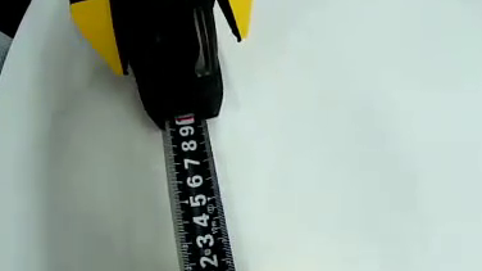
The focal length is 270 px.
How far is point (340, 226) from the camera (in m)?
0.132
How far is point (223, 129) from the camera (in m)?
0.155
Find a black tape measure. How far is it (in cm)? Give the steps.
Pixel: (205, 253)
Endpoints: (173, 217), (222, 207)
Size in pixels = √((222 − 173)² + (217 − 207)²) = 50 px
Physical size ≈ 2.4 cm
Depth = focal length × physical size / size in pixels = 270 × 2.4 / 50 = 13.0 cm
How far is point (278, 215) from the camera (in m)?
0.137
